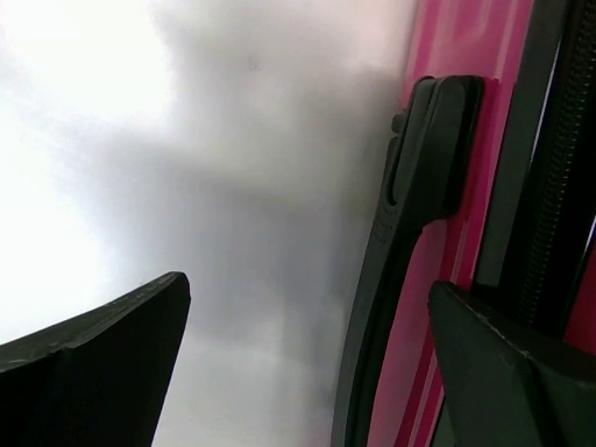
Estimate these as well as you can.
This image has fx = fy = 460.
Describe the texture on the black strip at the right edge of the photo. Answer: It has a row of fine ridges, a bit like a zipper.
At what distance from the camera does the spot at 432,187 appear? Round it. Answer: Around 13 cm.
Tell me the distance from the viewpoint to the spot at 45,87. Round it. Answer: I'd say 19 cm.
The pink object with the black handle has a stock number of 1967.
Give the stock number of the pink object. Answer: The pink object's stock number is 1967.
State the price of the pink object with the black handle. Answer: Can't tell from the photo.
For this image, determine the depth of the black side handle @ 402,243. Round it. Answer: Approximately 14 cm.
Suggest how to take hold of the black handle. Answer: Close the jaws around its sides.
